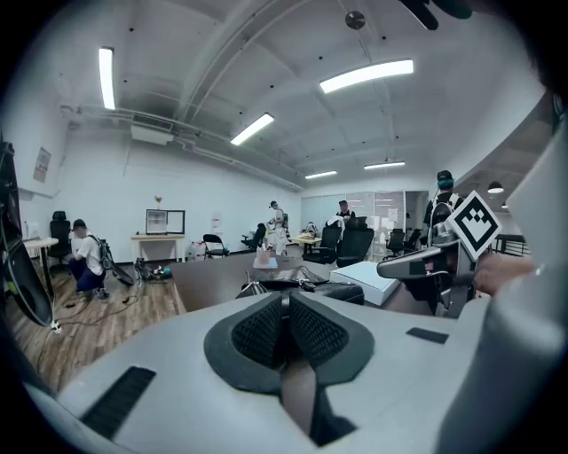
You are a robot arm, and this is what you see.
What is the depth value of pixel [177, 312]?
Estimated at 111.0cm.

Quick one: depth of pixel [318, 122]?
Estimated at 296.0cm.

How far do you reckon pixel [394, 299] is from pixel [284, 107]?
Straight line: 368.5cm.

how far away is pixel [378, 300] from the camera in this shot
The camera is 37.6cm from pixel [378, 300].

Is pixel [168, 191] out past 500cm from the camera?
no

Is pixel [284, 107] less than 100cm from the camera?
no

